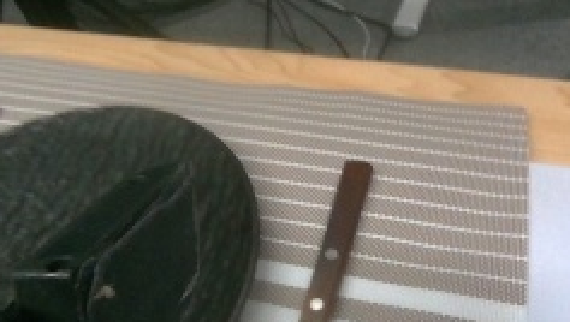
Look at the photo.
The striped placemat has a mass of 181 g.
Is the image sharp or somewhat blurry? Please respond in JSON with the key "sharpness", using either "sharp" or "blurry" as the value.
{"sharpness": "blurry"}
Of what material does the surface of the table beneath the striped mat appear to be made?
The table surface appears to be made of light-coloured wood or a wood-effect laminate.
what depth is the spot at (328,215) at
(Unit: meters)
Maybe 0.279 m.
For the spot at (186,32) and the dark plate at (27,200), how much farther from the camera is the first (meters)?
My estimate is 1.255 m.
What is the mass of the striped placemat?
The mass of the striped placemat is 181 g.
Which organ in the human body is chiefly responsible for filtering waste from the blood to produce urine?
The kidneys are chiefly responsible for filtering waste from the blood to produce urine.
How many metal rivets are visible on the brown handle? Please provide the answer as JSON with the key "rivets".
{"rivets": 2}
